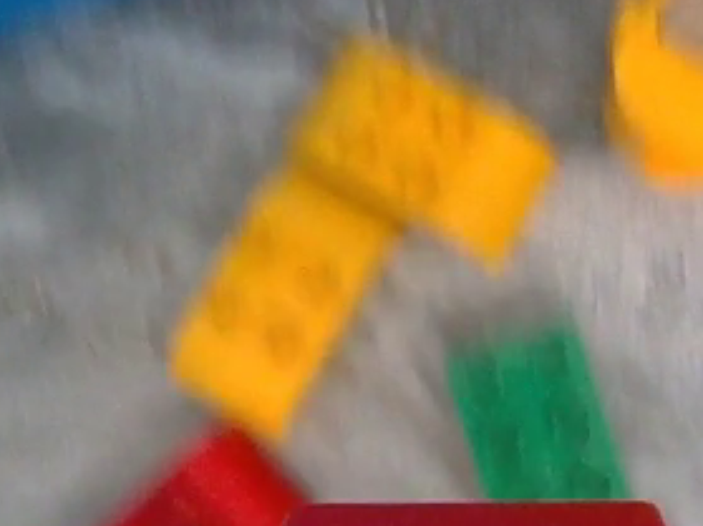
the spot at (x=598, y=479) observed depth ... 8.5 in
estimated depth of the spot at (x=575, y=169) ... 9.7 in
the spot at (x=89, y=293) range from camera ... 10.2 in
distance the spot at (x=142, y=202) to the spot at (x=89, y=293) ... 1.1 in
